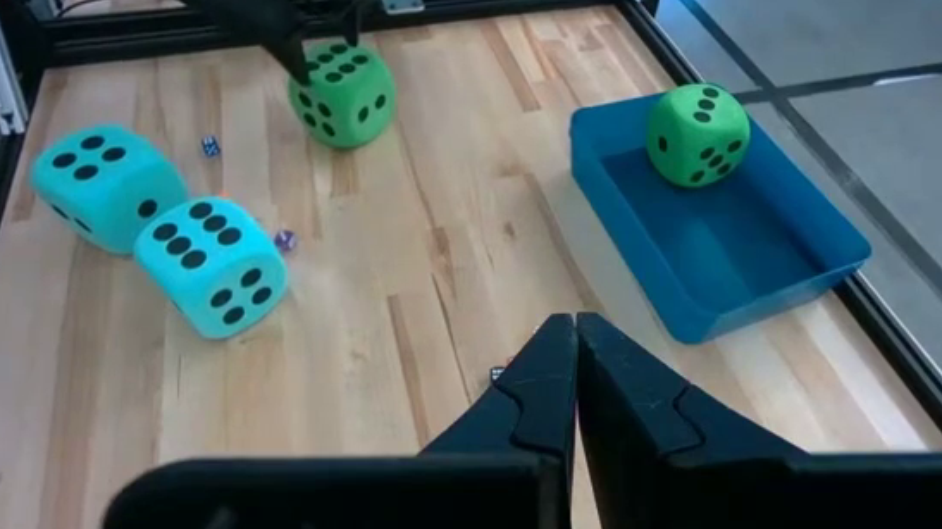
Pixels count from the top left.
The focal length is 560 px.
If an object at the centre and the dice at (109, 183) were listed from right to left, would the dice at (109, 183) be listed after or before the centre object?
after

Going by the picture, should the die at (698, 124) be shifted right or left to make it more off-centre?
right

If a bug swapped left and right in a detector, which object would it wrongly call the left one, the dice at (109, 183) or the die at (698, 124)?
the die

